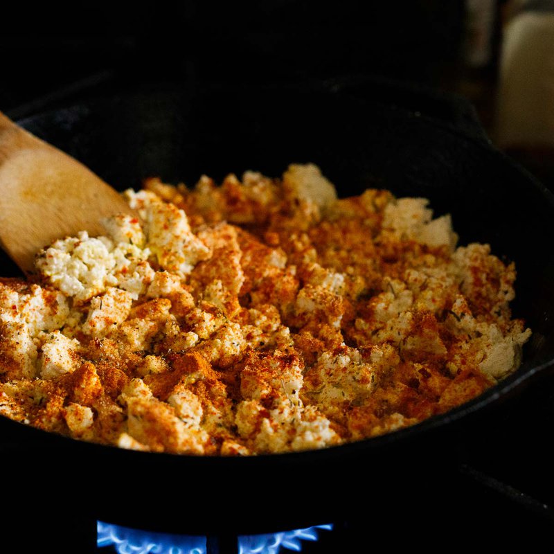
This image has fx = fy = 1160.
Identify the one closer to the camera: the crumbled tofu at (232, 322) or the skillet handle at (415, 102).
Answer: crumbled tofu
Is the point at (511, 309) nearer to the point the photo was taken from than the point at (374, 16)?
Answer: yes
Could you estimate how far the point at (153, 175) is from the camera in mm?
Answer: 553
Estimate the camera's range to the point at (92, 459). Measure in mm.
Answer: 366
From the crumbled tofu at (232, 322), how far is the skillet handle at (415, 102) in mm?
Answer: 197
